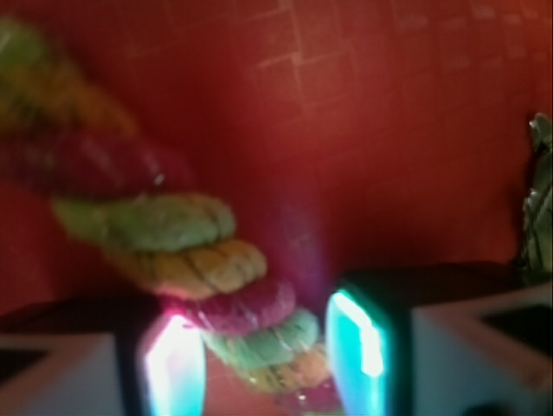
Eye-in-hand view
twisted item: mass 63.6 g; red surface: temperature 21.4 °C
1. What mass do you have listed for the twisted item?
The twisted item's mass is listed as 63.6 g.
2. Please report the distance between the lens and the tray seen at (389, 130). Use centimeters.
about 5.4cm
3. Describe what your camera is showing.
A twisted rope in green, orange and pinkish-red lies on a red surface with a faint woven-looking texture, with its lower end between two brightly lit gripper fingers and part of a crinkled, shiny object at the right edge.
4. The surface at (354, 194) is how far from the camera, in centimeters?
about 5.8cm
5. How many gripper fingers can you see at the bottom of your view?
I can see two gripper fingers.
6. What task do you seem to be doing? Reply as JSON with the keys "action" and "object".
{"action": "grasping or about to grasp", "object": "multicoloured twisted rope"}
